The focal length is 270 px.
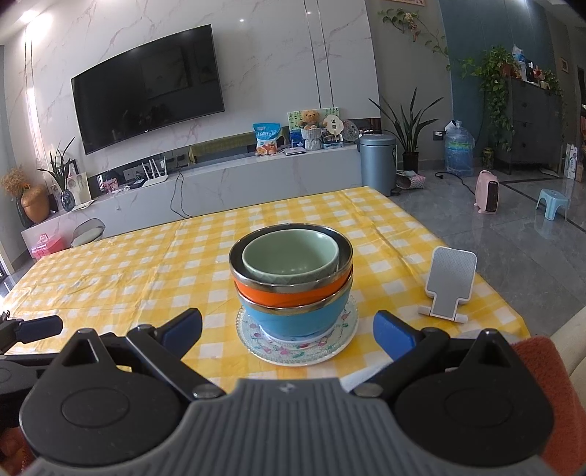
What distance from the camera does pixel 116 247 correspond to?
605 mm

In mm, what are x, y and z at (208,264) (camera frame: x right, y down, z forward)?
(-139, 30, 468)

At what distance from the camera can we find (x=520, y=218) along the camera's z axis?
122.9 cm

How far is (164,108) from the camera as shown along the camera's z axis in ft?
5.471

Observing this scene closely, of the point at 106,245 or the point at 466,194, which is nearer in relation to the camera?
the point at 106,245

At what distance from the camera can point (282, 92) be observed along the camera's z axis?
1.794 meters

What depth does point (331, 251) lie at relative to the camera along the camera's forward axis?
269 millimetres

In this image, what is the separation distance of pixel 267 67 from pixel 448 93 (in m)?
1.590

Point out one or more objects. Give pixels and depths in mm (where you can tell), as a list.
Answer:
- router [156,181]: 1798 mm
- blue stool [552,203]
- small white plate [294,356]: 263 mm
- white TV cabinet [219,182]: 1808 mm
- orange bowl [266,296]: 241 mm
- wall television [146,87]: 1563 mm

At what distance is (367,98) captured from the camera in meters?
1.862

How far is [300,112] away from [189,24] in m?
1.132

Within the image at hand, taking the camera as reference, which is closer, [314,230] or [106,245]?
[314,230]

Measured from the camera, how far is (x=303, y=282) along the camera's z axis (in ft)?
0.772

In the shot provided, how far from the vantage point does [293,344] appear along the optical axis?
27.3 cm

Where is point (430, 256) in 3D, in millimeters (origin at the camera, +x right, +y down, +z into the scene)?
(225, 14, 392)

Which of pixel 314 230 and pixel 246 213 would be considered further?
pixel 246 213

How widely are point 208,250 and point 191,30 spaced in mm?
1858

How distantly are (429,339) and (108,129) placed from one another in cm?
232.4
